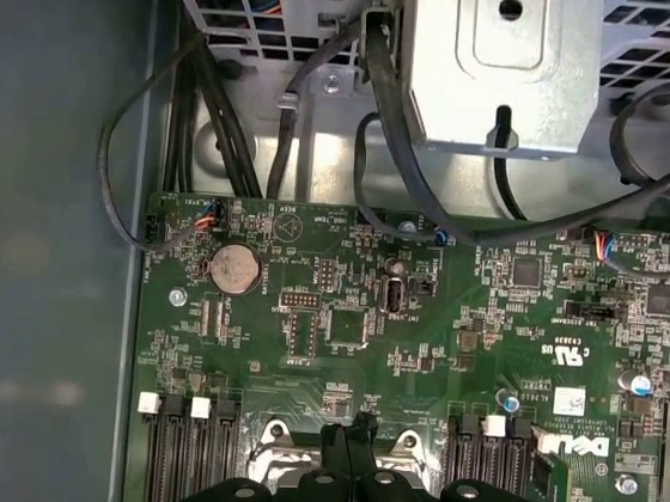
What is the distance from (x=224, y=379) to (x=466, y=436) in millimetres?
101

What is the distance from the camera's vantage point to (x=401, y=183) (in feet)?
0.712

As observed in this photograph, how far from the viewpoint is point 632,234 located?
20.6cm

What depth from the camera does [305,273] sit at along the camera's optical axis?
20.1cm

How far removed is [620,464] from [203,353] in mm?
183

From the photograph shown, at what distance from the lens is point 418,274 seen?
203 mm

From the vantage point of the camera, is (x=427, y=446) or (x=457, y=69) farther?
(x=427, y=446)

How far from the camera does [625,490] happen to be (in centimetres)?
20.3

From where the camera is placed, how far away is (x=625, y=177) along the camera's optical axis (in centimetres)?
19.6

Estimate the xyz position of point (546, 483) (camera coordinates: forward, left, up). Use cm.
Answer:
(18.1, -8.0, -8.8)

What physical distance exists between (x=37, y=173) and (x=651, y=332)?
23.6cm

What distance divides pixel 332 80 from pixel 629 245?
148 millimetres

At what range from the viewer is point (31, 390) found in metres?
0.128

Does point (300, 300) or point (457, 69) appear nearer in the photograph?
point (457, 69)

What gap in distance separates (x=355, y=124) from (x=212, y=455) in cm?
15.7

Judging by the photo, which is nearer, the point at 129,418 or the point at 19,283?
the point at 19,283

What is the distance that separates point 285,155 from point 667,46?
0.151m

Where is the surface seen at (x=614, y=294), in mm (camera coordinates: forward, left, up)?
(204, -118, -18)

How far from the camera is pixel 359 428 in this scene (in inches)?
6.12

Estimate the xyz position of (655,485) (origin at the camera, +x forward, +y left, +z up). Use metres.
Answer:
(0.205, -0.136, -0.100)

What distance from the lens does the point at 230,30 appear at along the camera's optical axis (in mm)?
183
